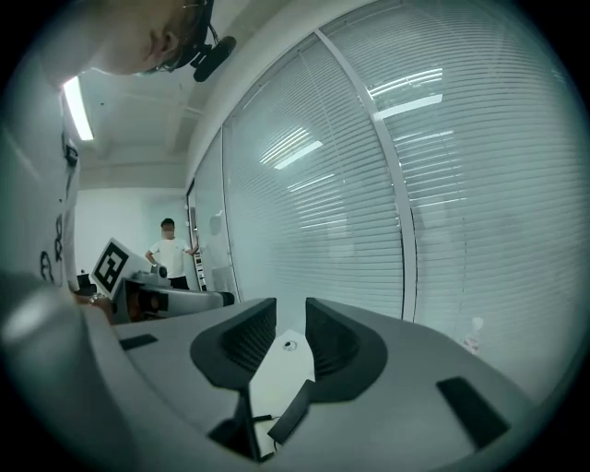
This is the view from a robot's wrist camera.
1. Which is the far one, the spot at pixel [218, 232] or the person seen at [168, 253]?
person seen at [168, 253]
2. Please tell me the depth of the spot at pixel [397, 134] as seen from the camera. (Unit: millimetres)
318
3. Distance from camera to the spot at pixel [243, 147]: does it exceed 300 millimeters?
yes
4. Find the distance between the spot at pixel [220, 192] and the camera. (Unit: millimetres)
1116
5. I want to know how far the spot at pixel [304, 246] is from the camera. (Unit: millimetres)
585
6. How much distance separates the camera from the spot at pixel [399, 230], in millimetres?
356
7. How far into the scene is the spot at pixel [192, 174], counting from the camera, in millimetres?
1926
